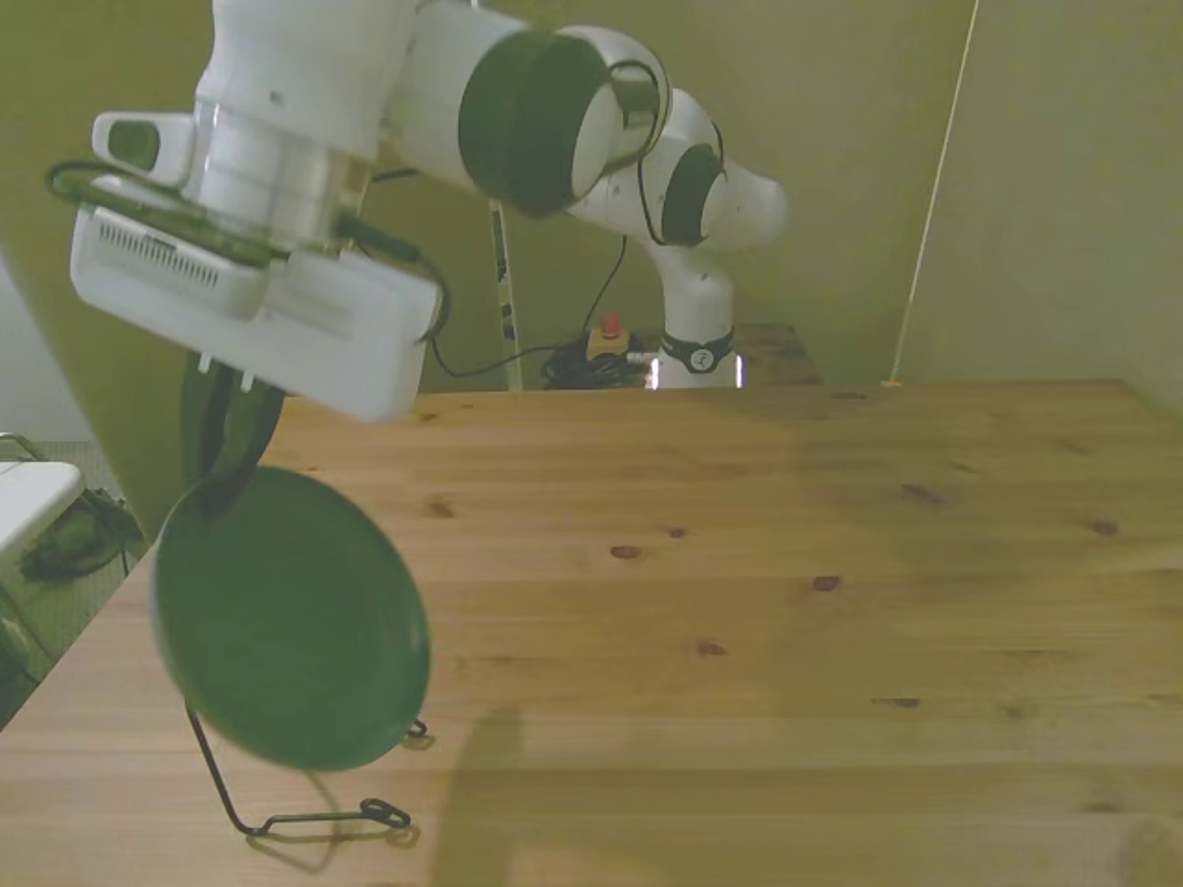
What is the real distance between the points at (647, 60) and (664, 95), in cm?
3.5
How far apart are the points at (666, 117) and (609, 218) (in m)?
0.132
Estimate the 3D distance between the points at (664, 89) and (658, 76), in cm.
1.4
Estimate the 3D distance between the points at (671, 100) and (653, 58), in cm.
4.6
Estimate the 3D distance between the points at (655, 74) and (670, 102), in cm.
4.4
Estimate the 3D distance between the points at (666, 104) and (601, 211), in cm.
14.1
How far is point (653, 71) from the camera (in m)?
0.629
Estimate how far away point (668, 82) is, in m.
0.663
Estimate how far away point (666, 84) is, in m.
0.656
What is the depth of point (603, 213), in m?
0.774
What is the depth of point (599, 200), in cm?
76.2
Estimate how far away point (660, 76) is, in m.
0.643
